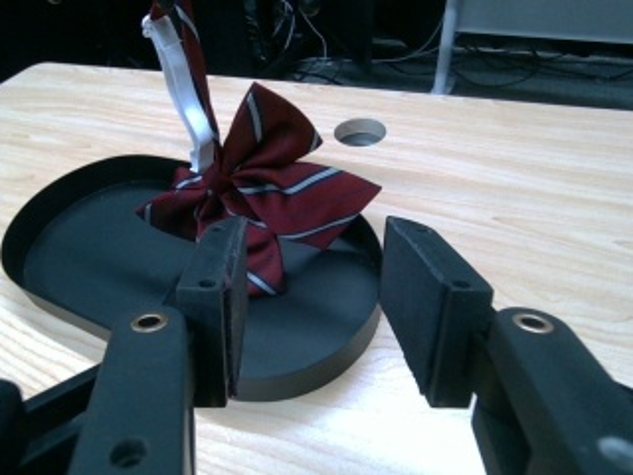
1. Camera-to-pixel (412, 311) range?
(A) 89 mm (B) 43 mm (C) 186 mm
A
2. What's the camera's distance to pixel (503, 173)?
(A) 701 mm (B) 359 mm
B
3. Please verify whether the lens is less than 150 mm from pixel (386, 167).
(A) Yes (B) No
B
4. How far into the scene is pixel (325, 38), counting from the camera?
(A) 1082 mm (B) 1823 mm
B
5. Looking at this photo, would you say pixel (30, 185) is nearer to the camera than pixel (40, 92)?
(A) No (B) Yes
B
6. Please report the distance between the lens and pixel (572, 240).
(A) 167 mm (B) 305 mm (C) 91 mm (D) 50 mm
B
7. Please compute the straight-line distance between pixel (325, 38) and pixel (30, 185).
(A) 3119 mm (B) 1654 mm
B
8. how far away is pixel (40, 92) from pixel (386, 167)
(A) 492 mm (B) 778 mm (C) 1231 mm (D) 311 mm
A
